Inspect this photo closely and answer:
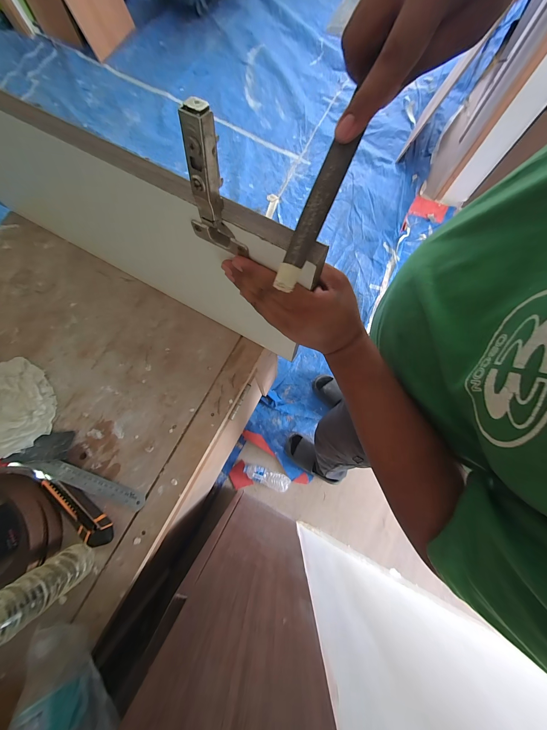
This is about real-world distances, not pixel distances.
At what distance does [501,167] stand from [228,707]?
1850mm

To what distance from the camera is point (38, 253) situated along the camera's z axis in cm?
58.8

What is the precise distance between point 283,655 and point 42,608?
369 mm

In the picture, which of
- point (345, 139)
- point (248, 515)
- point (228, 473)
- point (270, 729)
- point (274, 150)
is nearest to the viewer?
point (345, 139)

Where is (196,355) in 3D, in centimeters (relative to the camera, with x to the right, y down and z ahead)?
(-15.2, -1.9, 53.5)

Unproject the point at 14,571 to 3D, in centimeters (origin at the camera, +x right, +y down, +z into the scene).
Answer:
(-40.4, 32.2, 42.1)

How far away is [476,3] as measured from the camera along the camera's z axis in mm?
161

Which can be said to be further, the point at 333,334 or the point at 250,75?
the point at 250,75

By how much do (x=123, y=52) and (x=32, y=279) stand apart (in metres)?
2.239

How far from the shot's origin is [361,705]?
44.0cm

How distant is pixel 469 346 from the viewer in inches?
8.63

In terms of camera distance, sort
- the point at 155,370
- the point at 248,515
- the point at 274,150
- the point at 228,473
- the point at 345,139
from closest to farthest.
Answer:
1. the point at 345,139
2. the point at 155,370
3. the point at 248,515
4. the point at 228,473
5. the point at 274,150

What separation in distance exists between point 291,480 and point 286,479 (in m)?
0.019

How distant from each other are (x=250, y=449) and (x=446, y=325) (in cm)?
107.2

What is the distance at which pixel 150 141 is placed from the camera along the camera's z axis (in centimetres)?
153.8

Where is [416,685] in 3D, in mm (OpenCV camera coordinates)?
(289, 648, 546)

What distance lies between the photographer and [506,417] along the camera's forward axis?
17.6cm

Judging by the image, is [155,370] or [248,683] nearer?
[248,683]

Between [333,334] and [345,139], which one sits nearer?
[345,139]

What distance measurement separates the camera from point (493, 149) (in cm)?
113.2

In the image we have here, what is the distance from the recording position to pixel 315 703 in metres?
0.392

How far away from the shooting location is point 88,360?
0.532 m

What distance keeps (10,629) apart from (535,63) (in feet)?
6.051
